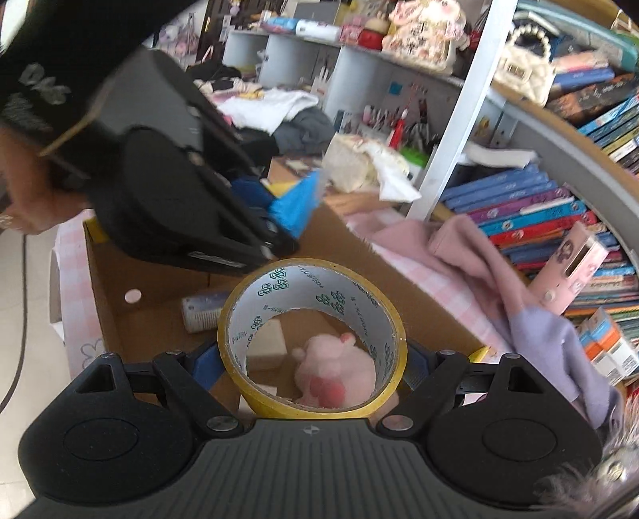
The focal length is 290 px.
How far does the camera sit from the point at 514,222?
1.539 feet

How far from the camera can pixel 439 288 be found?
429mm

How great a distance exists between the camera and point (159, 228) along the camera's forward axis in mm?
76

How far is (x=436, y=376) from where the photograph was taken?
7.5 centimetres

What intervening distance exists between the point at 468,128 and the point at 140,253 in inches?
21.03

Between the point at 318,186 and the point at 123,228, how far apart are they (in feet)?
0.503

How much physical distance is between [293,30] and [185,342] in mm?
1001

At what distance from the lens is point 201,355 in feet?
0.334

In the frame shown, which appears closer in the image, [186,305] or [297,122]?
[186,305]

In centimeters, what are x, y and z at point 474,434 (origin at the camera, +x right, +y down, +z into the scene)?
(3.4, 3.5, 4.8)

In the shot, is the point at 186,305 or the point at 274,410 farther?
the point at 186,305

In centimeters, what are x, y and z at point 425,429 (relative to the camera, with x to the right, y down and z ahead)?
(2.6, 3.6, 5.6)

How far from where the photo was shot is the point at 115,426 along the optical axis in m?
0.047

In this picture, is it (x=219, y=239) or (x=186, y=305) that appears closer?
(x=219, y=239)

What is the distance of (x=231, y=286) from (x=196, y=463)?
29.0cm

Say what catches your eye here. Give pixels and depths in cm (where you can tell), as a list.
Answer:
- pink plush [335,372]: 19.9 cm
- cardboard box [160,280]: 26.1 cm
- yellow tape roll [311,339]

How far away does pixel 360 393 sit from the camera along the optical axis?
0.182m

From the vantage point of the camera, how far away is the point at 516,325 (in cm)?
34.3
